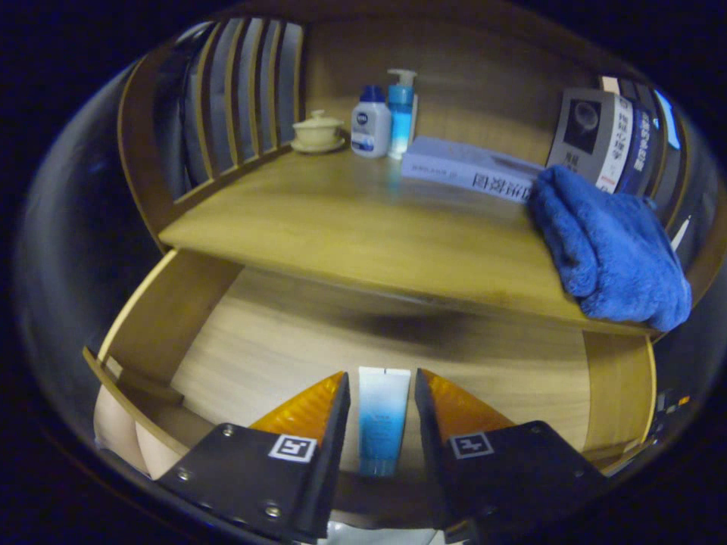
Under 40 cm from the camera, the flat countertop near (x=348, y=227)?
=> Yep.
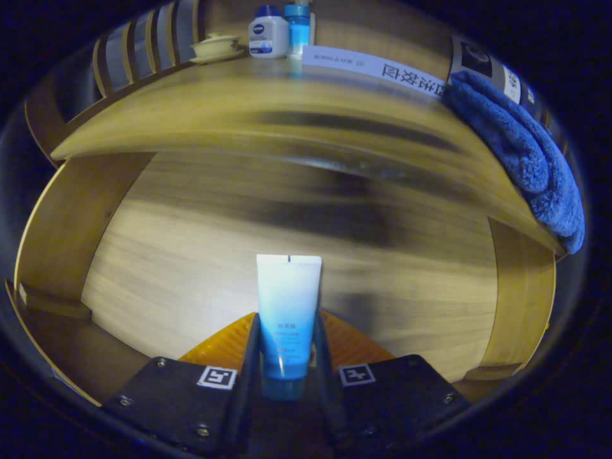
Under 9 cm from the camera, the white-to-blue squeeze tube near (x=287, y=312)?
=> Nope.
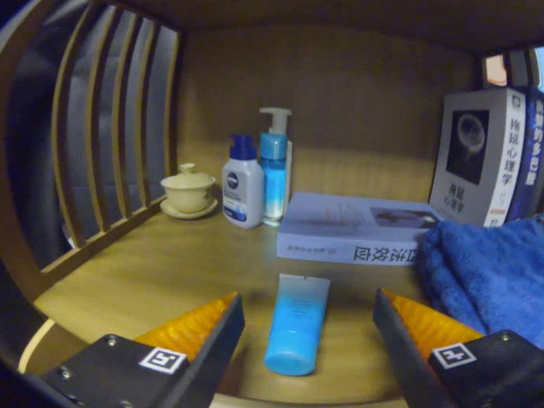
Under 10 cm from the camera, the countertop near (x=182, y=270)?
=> Nope.
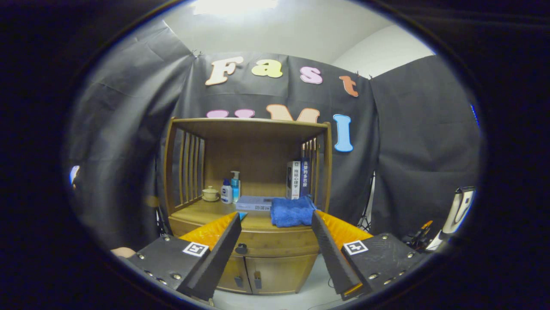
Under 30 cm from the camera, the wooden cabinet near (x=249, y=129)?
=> Nope.
